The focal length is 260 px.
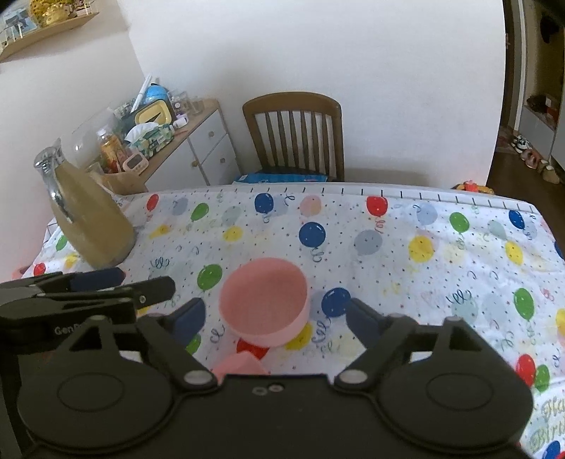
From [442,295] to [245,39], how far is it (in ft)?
3.566

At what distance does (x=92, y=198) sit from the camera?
0.421 meters

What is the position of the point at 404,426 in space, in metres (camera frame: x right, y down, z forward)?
(0.025, 0.036, 0.037)

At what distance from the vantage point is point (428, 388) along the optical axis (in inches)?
1.83

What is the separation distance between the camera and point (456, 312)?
28.1 centimetres

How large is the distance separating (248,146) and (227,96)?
275mm

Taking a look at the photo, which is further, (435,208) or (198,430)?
(435,208)

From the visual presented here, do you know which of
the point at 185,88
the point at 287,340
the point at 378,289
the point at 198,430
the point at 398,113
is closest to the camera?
the point at 198,430

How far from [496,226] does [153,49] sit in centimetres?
141.0

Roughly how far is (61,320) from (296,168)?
117.7 cm

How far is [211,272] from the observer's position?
1.390 feet

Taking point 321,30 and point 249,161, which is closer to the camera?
point 321,30

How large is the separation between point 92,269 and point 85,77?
828 mm

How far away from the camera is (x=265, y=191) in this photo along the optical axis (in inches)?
21.00

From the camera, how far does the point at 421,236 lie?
378 mm

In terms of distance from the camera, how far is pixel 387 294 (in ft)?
1.081

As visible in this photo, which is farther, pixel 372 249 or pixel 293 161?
pixel 293 161

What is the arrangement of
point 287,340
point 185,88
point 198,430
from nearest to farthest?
point 198,430 < point 287,340 < point 185,88

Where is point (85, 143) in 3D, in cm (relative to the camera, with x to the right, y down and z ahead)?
(-65.7, -33.3, 68.0)

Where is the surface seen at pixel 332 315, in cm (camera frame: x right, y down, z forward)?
(7.2, 9.8, 32.9)

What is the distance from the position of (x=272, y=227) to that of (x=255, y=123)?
0.807 meters

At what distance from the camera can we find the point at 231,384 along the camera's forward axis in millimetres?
55

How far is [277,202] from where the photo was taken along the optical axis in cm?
49.9
